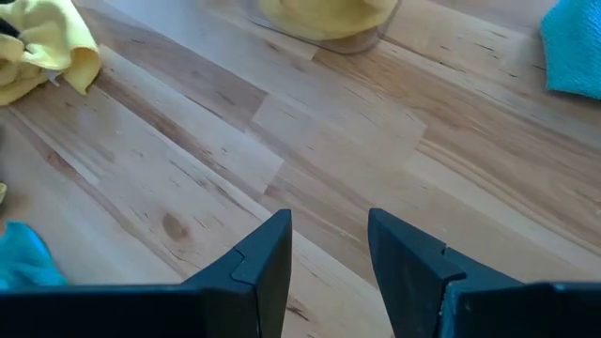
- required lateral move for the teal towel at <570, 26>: right
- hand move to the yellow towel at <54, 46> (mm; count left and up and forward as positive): 305, 67, 285
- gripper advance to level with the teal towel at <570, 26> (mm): 125
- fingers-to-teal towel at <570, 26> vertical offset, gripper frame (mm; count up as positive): 74
